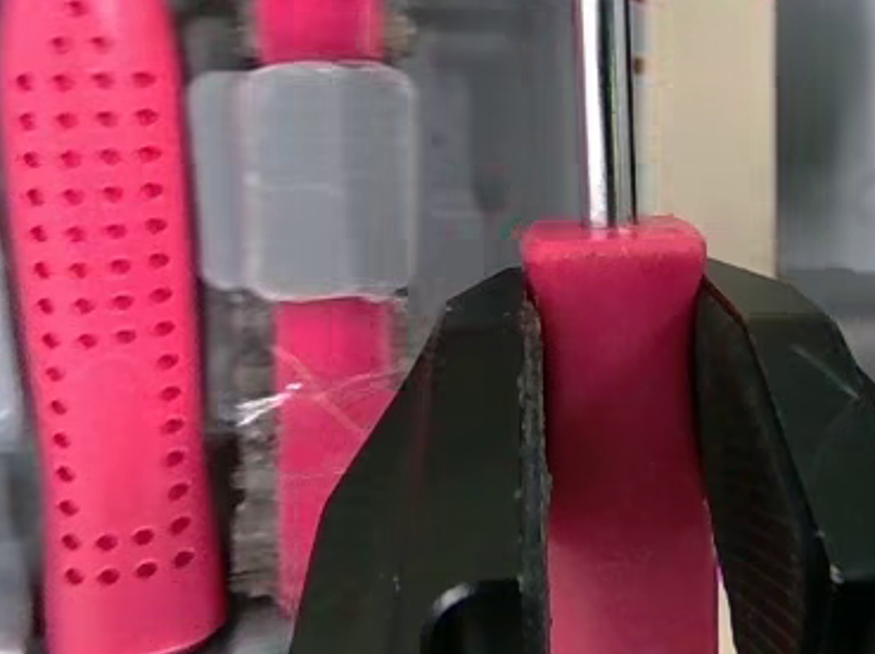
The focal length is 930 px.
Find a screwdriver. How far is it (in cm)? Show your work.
Location: (86, 72)
Edges: (3, 158), (183, 142)
Apparent size = sqrt((183 - 3)^2 + (158 - 142)^2) = 181 px
Real size ≈ 2.1 cm
Depth = focal length * real size / apparent size = 930 * 2.1 / 181 = 10.8 cm
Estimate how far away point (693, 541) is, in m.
0.09
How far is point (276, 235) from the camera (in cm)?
11.8
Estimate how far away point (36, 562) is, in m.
0.12
